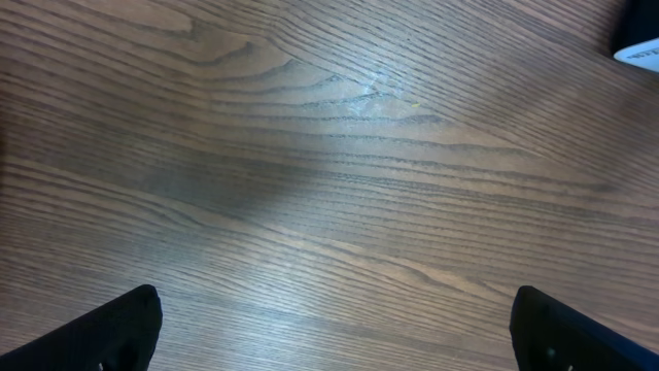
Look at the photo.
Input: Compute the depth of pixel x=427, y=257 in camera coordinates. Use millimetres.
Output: ~290 millimetres
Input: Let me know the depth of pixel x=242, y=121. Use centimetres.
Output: ~23.6 centimetres
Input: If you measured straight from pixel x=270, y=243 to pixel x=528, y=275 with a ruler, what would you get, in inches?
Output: ~9.5 inches
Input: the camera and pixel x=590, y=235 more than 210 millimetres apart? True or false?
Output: True
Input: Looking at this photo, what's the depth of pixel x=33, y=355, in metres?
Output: ~0.060 metres
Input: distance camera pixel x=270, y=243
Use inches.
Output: ~10.4 inches
